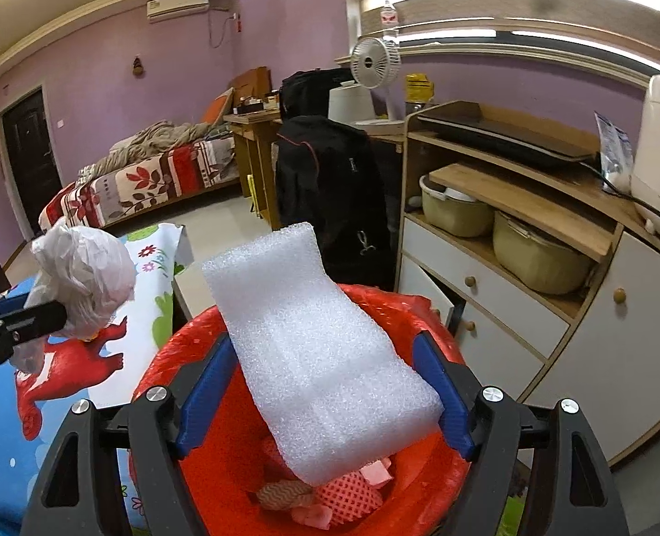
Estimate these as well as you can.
Query: Estimate the distance from the camera to the spot at pixel (128, 319). Give it in inches. Reply in plain English.
Result: It's 12.1 inches away.
Query: Please compare the spot at pixel (385, 327) and the spot at pixel (348, 74) and say which is nearer to the camera. Reply in plain English.
Result: The spot at pixel (385, 327) is nearer the lens.
Query: What's the distance from my viewpoint to the spot at pixel (256, 465), in inches? Reply in plain English.
Result: I'd estimate 11.9 inches.
Query: Figure out whether the spot at pixel (551, 184) or the spot at pixel (224, 196) is nearer the camera. Reply in plain English.
Result: Closer: the spot at pixel (551, 184)
Query: What distance is the spot at pixel (310, 202) from the camera at, in inches? Reply in plain English.
Result: Approximately 30.1 inches.
Query: Work out how far the spot at pixel (310, 202) is from the spot at pixel (256, 465). Give it in inches. Reply in plain English.
Result: About 25.1 inches apart.
